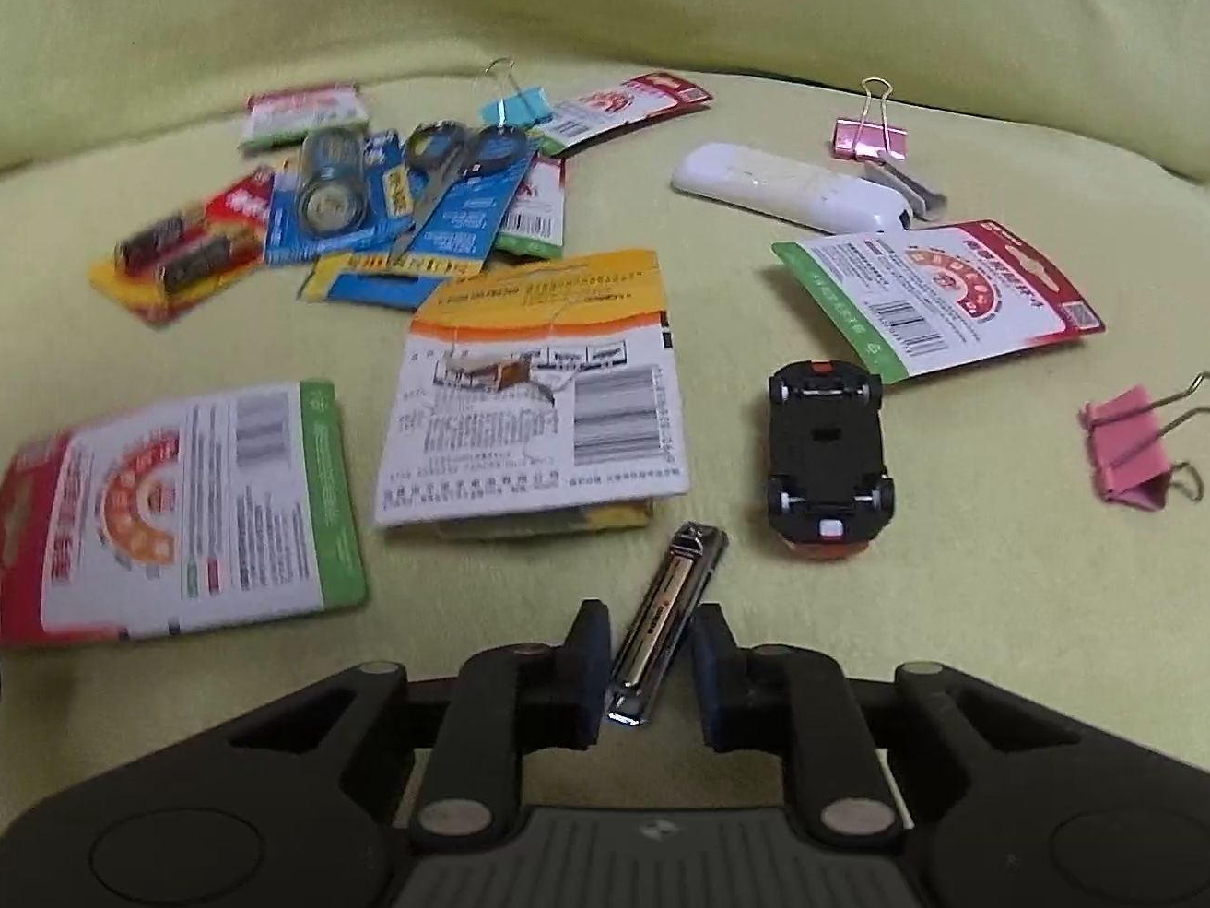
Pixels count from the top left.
(1) Moving the pale yellow-green fabric cushion @ (951, 2) so it sits at the slim silver metal nail clipper @ (667, 624): farther from the camera, or closer to the camera?
Solution: Closer.
(2) which way does the pale yellow-green fabric cushion @ (951, 2) need to move to get to the slim silver metal nail clipper @ (667, 624)? left or right?
Solution: Left.
(3) Which way along the image's horizontal axis does the overturned small black toy car @ (827, 454) need to go to meet the pink binder clip @ (1135, 444)? Reply with left or right.
Solution: Right.
